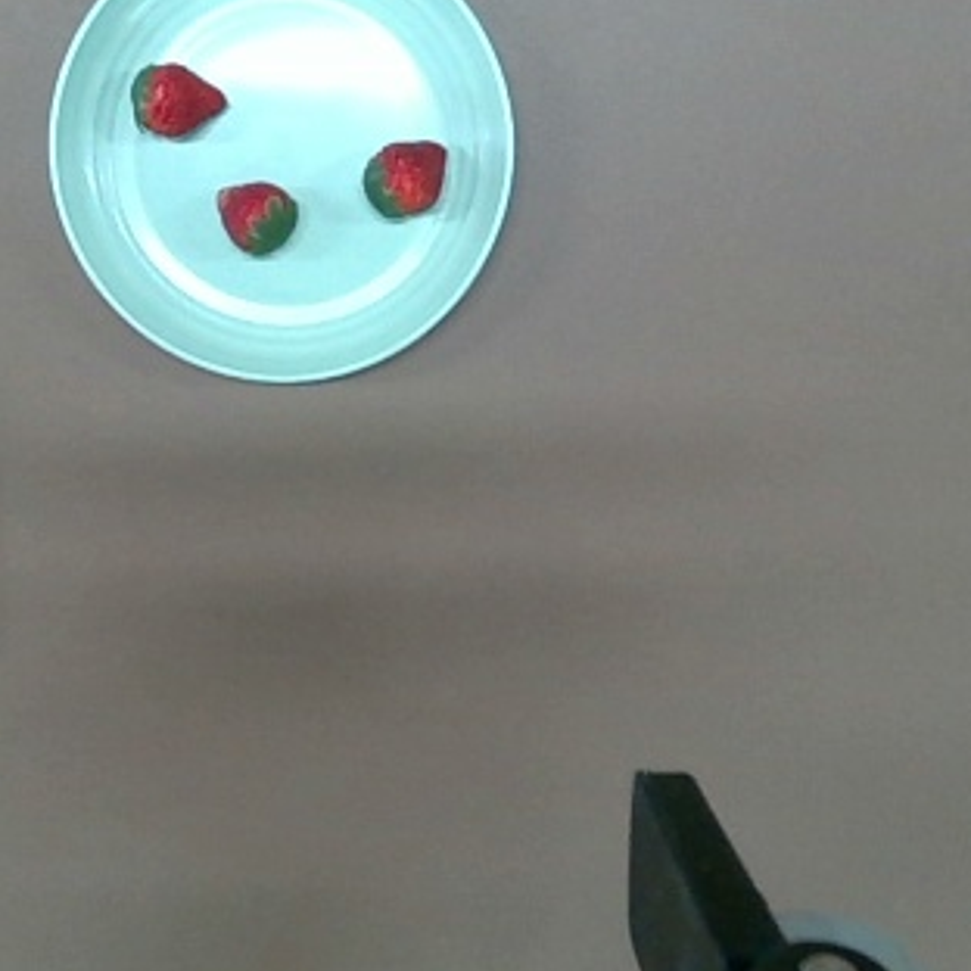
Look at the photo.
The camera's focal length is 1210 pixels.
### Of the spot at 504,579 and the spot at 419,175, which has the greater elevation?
It's the spot at 419,175.

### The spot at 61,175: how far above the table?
It's 1.9 centimetres up.

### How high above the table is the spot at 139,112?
Its height is 2.1 centimetres.

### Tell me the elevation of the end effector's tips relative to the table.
The drop is 38.4 centimetres.

